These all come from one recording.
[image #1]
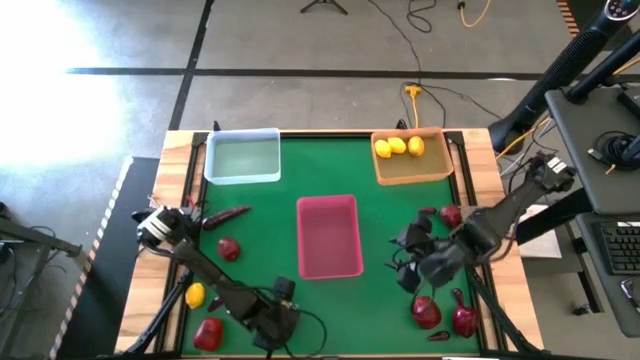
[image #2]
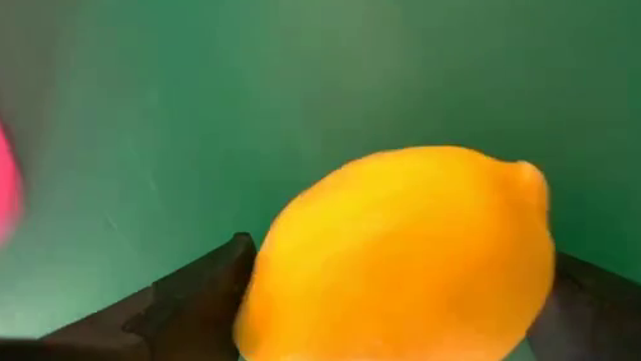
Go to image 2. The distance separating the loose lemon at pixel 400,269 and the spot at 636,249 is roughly 64 millimetres.
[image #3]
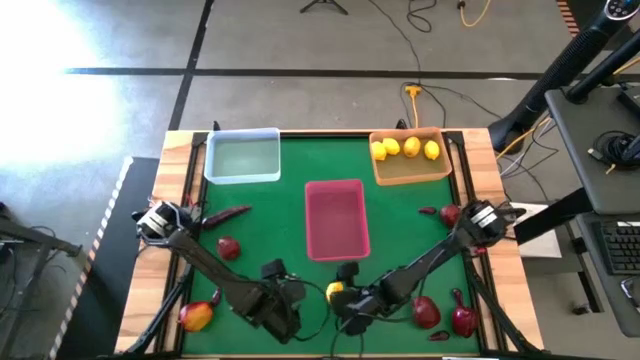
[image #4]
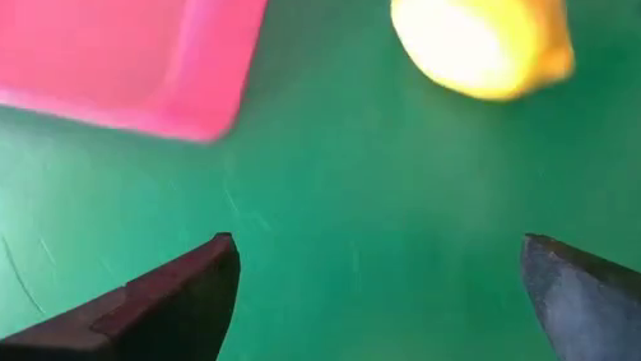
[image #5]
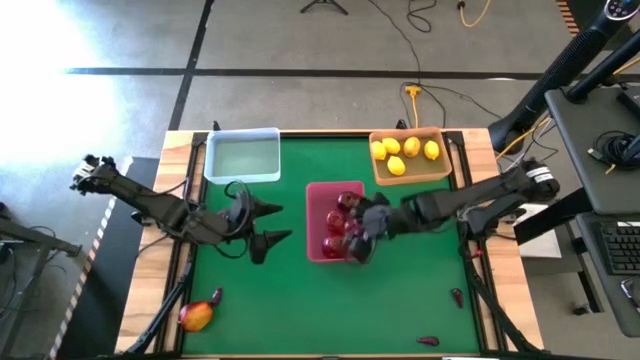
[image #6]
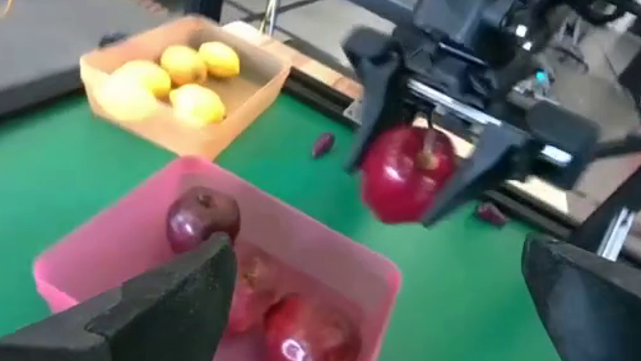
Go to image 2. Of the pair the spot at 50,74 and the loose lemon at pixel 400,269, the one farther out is the spot at 50,74.
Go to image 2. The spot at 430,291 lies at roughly 70 millimetres from the camera.
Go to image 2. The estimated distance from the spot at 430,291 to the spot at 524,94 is 56 millimetres.
